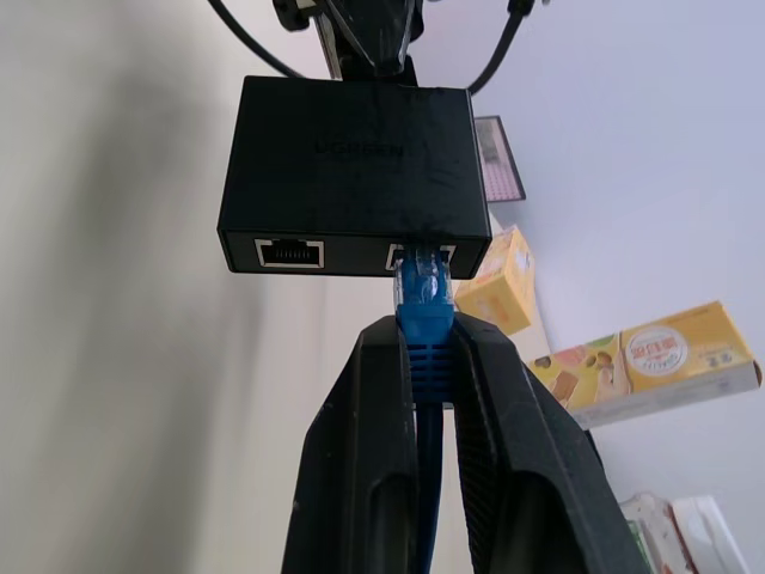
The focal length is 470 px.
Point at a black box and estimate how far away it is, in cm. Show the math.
Position in the image: (349, 172)
Opposite edges: (228, 173), (481, 181)
Size in pixels = sqrt((481 - 228)^2 + (181 - 173)^2) = 253 px
True size: about 6.2 cm
Depth = focal length * true size / size in pixels = 470 * 6.2 / 253 = 11.5 cm
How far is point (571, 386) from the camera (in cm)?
43.0
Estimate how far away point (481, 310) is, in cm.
46.7
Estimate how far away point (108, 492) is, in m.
0.150
